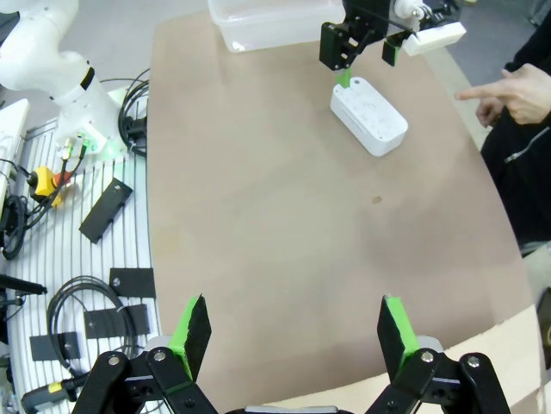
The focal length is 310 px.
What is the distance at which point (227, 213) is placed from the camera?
1.539 ft

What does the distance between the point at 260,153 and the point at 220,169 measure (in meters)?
0.069

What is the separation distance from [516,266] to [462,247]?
119mm

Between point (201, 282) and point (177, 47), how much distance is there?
0.523m

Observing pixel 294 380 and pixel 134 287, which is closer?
pixel 294 380

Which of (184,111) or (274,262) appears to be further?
(184,111)

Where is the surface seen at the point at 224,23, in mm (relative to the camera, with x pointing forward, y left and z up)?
(499, 95, 354)

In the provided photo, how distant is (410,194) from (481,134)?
1537mm

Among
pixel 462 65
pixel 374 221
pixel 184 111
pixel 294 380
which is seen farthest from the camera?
pixel 462 65

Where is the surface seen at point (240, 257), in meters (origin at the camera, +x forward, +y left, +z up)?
(0.444, 0.050, -0.061)

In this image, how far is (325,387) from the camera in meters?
0.374

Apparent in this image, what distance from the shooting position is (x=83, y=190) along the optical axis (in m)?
0.665

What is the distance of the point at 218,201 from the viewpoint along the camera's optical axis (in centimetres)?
47.7

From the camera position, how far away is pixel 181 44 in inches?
24.41

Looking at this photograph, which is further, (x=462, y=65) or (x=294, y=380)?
(x=462, y=65)

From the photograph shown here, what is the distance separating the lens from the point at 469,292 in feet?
1.329

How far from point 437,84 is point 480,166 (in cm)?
19.9

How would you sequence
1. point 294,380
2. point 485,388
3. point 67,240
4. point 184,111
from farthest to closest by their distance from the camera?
point 67,240, point 184,111, point 294,380, point 485,388

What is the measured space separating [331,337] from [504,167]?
0.519m

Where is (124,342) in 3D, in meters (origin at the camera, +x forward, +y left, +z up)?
(0.528, 0.296, -0.250)

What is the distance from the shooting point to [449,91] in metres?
1.641

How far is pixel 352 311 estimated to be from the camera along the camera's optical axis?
409 millimetres

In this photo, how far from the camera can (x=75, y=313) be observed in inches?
21.98
